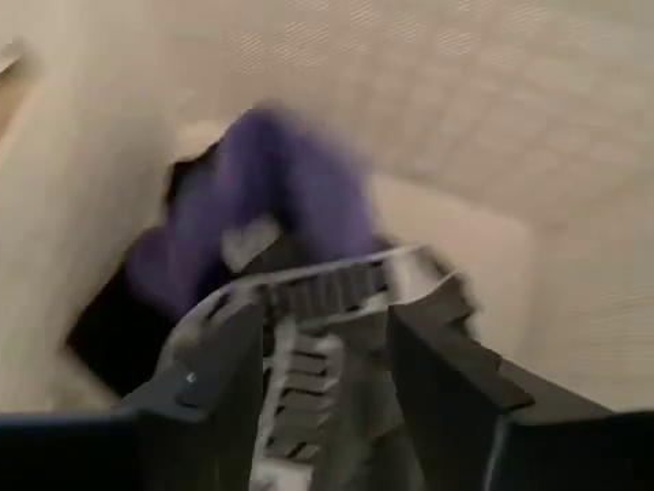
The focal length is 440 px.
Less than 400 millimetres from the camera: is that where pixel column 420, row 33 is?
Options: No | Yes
Yes
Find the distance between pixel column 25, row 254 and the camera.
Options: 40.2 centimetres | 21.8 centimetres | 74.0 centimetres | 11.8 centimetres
21.8 centimetres
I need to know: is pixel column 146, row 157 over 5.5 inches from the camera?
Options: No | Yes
Yes
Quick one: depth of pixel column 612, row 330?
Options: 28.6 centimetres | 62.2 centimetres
28.6 centimetres
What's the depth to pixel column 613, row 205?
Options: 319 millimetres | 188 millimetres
319 millimetres
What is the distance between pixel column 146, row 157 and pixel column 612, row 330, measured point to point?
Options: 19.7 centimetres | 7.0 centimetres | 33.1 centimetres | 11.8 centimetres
33.1 centimetres
